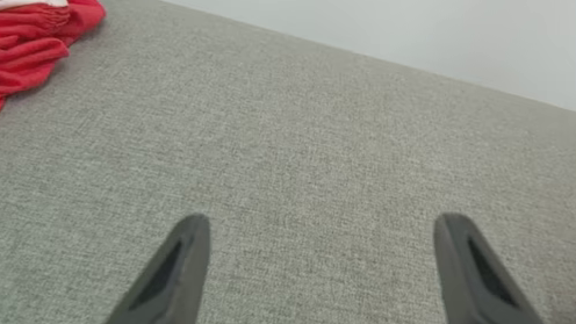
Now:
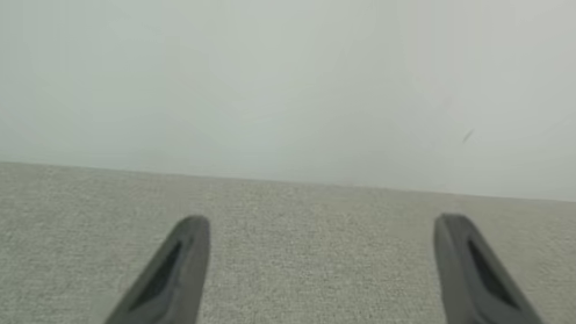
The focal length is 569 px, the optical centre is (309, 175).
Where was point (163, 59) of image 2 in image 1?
out of view
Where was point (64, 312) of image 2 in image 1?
[261, 113]
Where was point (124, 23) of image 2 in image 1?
out of view
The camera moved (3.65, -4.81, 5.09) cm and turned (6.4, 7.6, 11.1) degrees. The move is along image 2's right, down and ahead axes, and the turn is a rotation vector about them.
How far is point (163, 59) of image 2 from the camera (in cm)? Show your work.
Same point in image 1: out of view, so can't triangulate
Estimated depth ~ 51.0 cm
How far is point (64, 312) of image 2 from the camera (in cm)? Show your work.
Same point in image 1: (261, 113)
Lens distortion: small
Corrected for the turn = (261, 113) rotated by (-6.4, -7.6, -11.1) degrees = (179, 194)
Disparity in y = 194 - 312 = -118 px
Pixels from centre = 194 - 175 = 19 px
Depth = (focal length * move down - pixels from centre * move ahead) / disparity = (569 * (-4.81) - 19 * 5.09) / (-118) = (-2736.89 - 96.71) / (-118) = -2833.6 / (-118) = 24.0 cm
